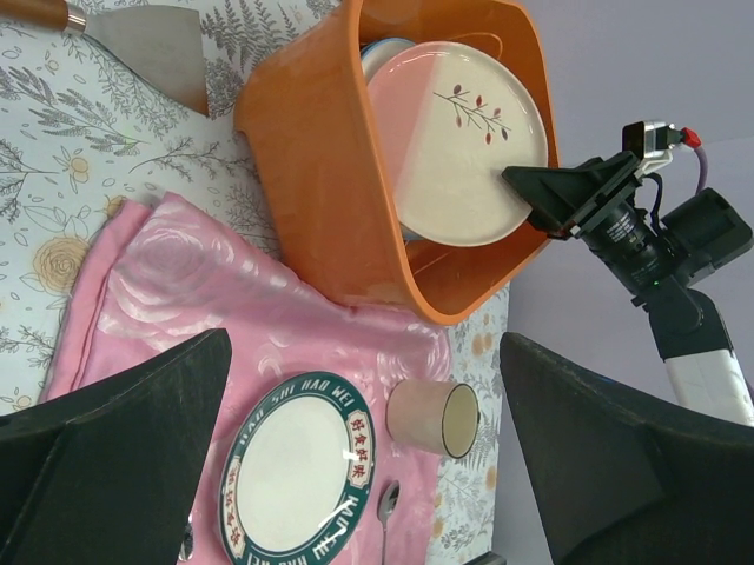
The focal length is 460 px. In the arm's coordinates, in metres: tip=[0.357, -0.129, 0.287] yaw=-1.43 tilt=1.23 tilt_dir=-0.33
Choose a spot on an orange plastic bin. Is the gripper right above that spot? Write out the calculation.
Orange plastic bin: at (304, 117)
Where the gripper would land: (68, 340)
Error right in the picture ≈ 0.111 m
Error up in the picture ≈ 0.167 m
Picture right, in the arm's axes = (cos(yaw), sin(yaw)) = (cos(-1.43), sin(-1.43)) = (0.140, -0.990)
Picture up, in the arm's axes = (-sin(yaw), cos(yaw)) = (0.990, 0.140)
Move = error right × picture right + error up × picture up = 0.111 × (0.140, -0.990) + 0.167 × (0.990, 0.140) = (0.181, -0.087) m
Target = tip + move = (0.357, -0.129) + (0.181, -0.087) = (0.538, -0.216) m
Distance to move = √(0.181² + (-0.087)²) = 0.201 m
Lined up (within 0.02 m)? 0.201 ≥ 0.02, so no
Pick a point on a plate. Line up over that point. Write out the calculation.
Plate: at (299, 467)
Where the gripper would land: (68, 340)
Error right in the picture ≈ 0.215 m
Error up in the picture ≈ -0.126 m
Picture right, in the arm's axes = (cos(yaw), sin(yaw)) = (cos(-1.43), sin(-1.43)) = (0.140, -0.990)
Picture up, in the arm's axes = (-sin(yaw), cos(yaw)) = (0.990, 0.140)
Move = error right × picture right + error up × picture up = 0.215 × (0.140, -0.990) + (-0.126) × (0.990, 0.140) = (-0.095, -0.230) m
Target = tip + move = (0.357, -0.129) + (-0.095, -0.230) = (0.262, -0.359) m
Distance to move = √((-0.095)² + (-0.230)²) = 0.249 m
Lined up to begin with (within 0.02 m)? 0.249 ≥ 0.02, so no
